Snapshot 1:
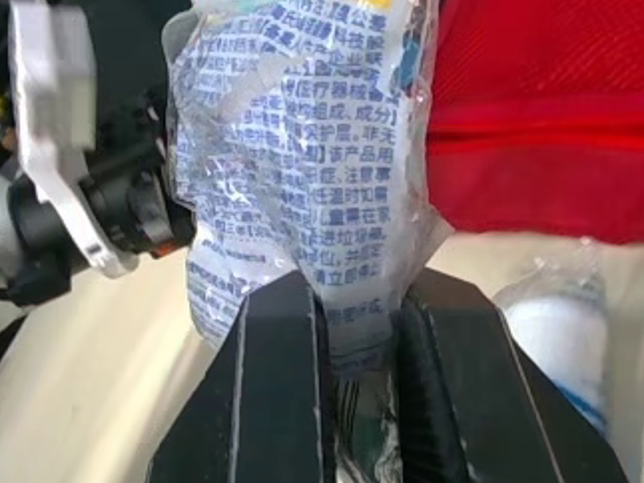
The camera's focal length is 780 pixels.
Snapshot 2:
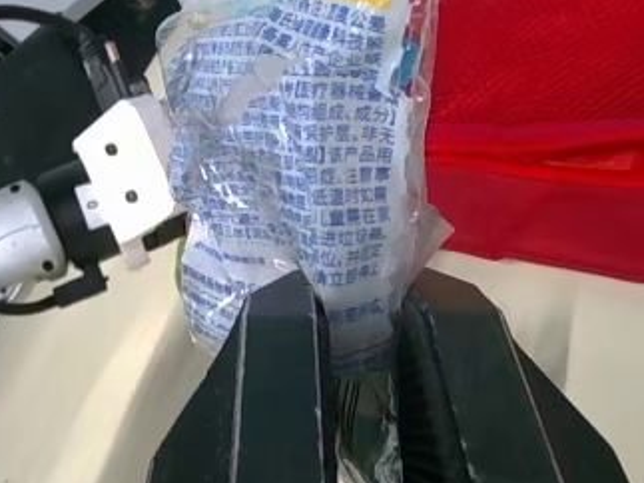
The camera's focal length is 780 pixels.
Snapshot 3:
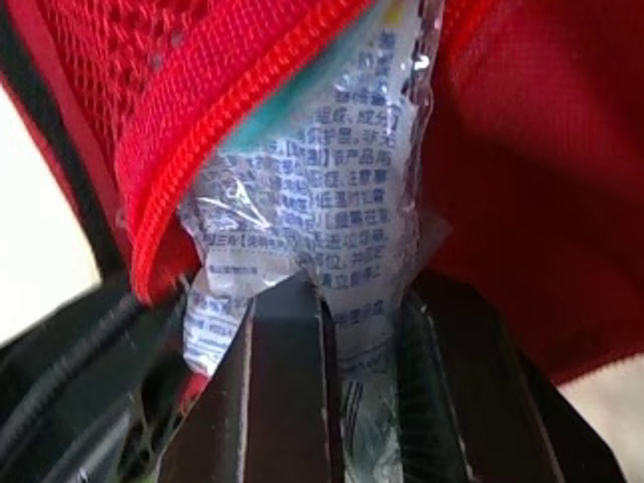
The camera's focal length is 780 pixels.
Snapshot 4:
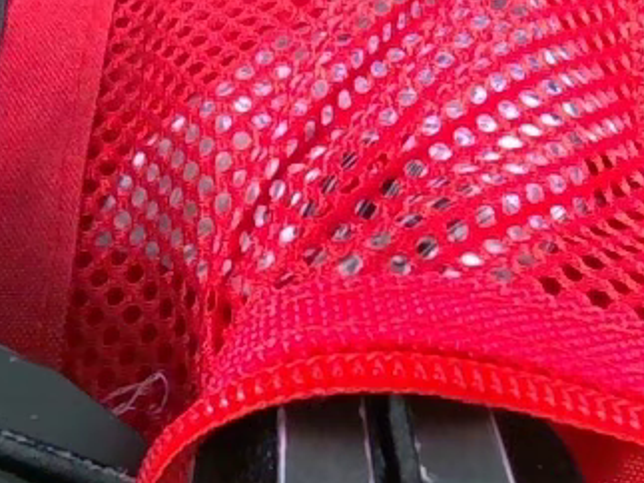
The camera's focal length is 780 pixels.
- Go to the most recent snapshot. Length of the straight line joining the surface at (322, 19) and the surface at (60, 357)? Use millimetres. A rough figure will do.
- 60 millimeters
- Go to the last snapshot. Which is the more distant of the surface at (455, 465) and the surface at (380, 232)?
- The surface at (380, 232)
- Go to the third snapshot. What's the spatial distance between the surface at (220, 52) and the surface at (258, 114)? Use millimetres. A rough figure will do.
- 8 millimeters
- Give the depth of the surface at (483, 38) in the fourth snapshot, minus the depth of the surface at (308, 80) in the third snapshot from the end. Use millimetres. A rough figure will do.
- 24 millimeters
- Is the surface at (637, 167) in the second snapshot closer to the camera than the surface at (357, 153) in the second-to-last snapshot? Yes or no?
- No
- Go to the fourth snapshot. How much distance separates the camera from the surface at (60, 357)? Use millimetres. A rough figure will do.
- 105 millimeters
